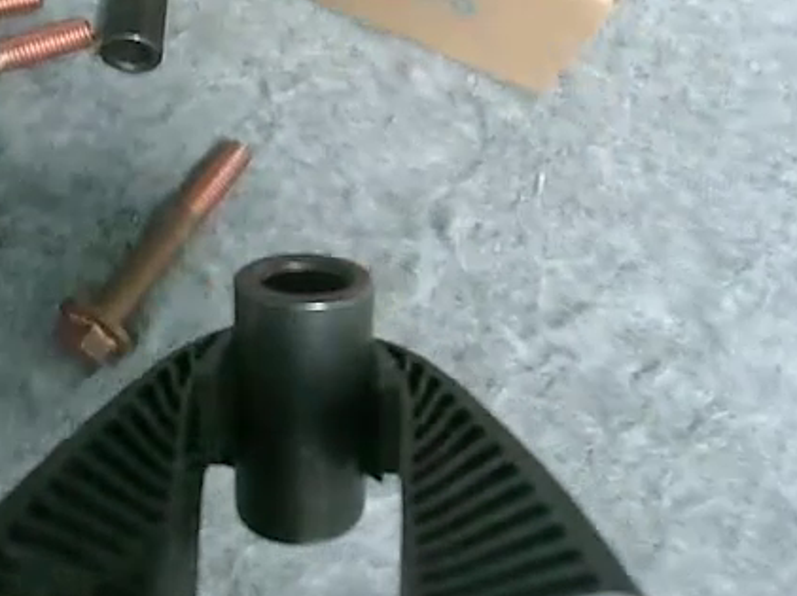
Prompt: depth from camera for the black sleeve
a. 1.5 inches
b. 4.4 inches
c. 7.5 inches
d. 2.6 inches
Response: b. 4.4 inches

Prompt: Teleop here, how wide is the black sleeve so I can set the jaws?
Response: 0.7 inches

Prompt: Looking at this picture, how long is the black sleeve?
a. 1.0 inches
b. 1.6 inches
Response: b. 1.6 inches

